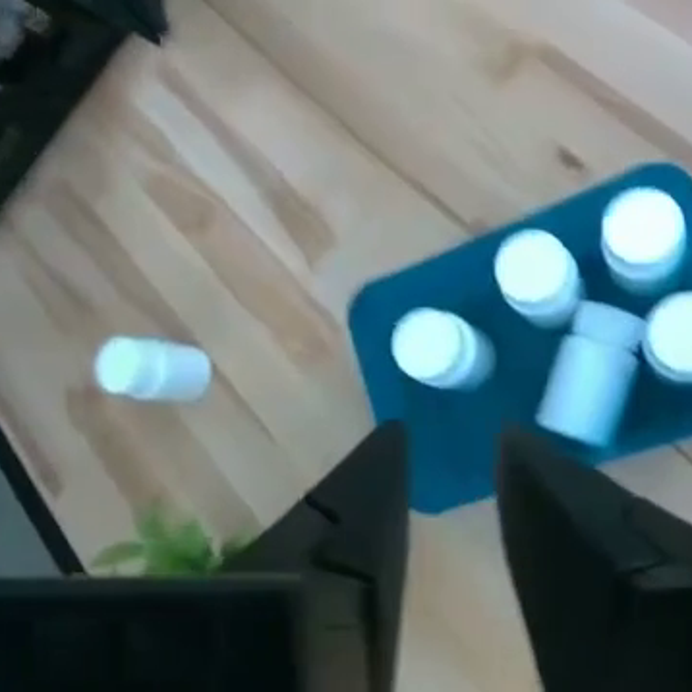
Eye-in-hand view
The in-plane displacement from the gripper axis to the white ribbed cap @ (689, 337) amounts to 0.113 m to the right and 0.038 m down.
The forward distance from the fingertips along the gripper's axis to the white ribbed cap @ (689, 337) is 0.162 m.
